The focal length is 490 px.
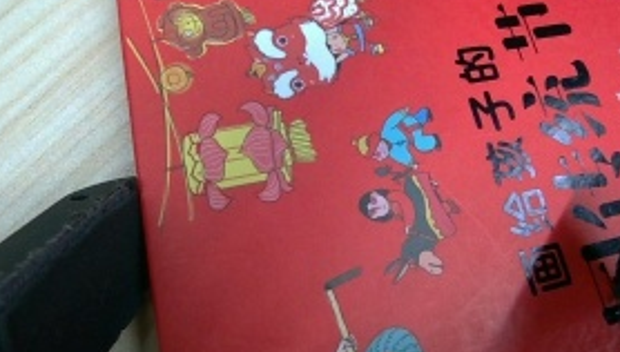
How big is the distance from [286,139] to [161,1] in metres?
0.039

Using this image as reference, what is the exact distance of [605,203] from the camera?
0.094 metres

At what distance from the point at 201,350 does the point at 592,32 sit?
10.7 centimetres

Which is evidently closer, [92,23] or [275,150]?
[275,150]

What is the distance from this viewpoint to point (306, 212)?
0.290 feet

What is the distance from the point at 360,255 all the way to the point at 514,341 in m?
0.032

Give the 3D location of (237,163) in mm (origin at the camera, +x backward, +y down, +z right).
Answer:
(-90, -2, -13)

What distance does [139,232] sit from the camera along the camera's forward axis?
85mm

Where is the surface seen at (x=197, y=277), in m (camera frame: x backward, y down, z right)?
(-0.084, 0.017, -0.019)

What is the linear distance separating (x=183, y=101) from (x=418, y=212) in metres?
0.049

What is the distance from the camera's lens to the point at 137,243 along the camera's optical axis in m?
0.084

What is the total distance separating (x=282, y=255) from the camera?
86 mm

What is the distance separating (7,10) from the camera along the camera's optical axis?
11.4 centimetres

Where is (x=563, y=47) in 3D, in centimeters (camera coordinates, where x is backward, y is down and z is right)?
(-10.4, -2.9, 5.7)

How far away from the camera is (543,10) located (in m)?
0.108

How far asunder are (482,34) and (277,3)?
0.147 ft

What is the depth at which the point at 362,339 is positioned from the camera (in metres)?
0.083

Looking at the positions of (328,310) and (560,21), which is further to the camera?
(560,21)

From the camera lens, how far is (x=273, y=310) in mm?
83
